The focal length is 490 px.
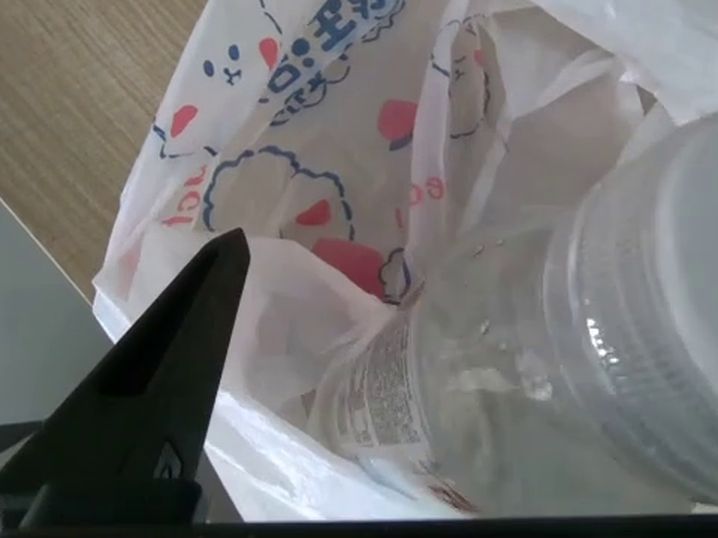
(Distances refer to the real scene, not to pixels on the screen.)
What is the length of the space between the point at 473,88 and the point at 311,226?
12.2 cm

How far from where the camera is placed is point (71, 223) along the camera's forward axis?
0.775ft

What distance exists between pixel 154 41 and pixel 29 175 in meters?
0.097

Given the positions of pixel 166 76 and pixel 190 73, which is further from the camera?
pixel 166 76

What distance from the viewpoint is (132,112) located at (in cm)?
25.7

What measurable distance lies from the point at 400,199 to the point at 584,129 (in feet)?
0.408

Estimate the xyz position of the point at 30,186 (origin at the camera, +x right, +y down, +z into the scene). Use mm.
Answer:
(-152, -39, 239)

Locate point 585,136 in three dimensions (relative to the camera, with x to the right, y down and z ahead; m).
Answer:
(0.132, -0.077, 0.273)

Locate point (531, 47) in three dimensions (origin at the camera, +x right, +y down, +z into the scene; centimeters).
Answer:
(10.5, -13.5, 28.6)

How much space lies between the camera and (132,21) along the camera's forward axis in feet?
0.899

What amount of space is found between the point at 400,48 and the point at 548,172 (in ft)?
0.352

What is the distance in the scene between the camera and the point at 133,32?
0.893 feet

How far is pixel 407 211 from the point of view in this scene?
0.795 feet

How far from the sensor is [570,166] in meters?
0.267

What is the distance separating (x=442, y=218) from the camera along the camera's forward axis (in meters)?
0.246

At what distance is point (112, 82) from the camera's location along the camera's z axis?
0.261m

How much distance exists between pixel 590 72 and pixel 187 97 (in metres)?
0.239

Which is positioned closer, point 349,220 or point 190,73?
point 190,73

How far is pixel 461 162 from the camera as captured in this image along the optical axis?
0.849ft

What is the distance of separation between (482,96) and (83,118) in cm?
20.8
